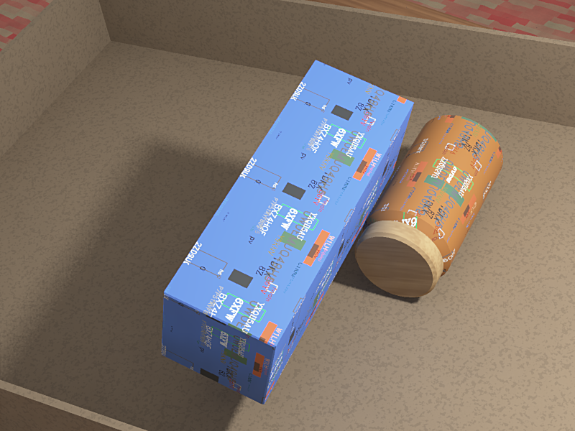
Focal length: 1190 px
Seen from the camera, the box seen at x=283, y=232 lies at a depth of sixty-seven centimetres.
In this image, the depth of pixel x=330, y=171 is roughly seventy centimetres.
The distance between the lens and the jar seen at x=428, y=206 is seventy-five centimetres.
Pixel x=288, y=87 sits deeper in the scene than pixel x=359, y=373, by twenty-two centimetres.
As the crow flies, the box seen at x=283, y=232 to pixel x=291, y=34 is thirty-one centimetres.
